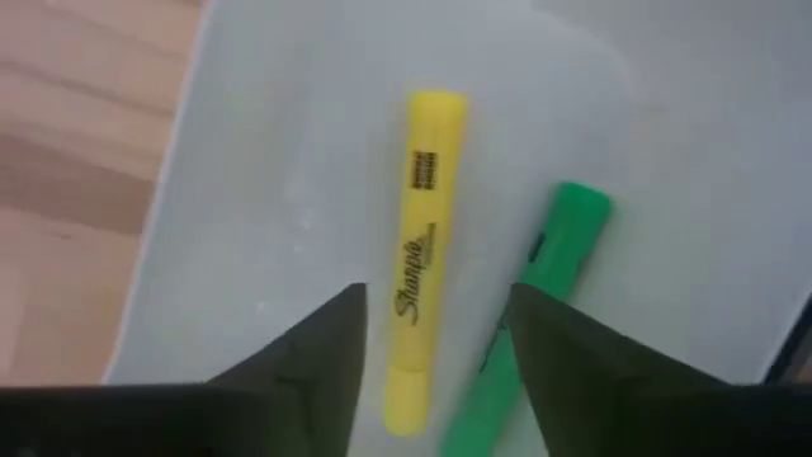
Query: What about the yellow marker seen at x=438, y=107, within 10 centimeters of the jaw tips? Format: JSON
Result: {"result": true}
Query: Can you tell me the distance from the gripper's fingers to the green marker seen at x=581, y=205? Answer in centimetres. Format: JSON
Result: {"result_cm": 7.2}
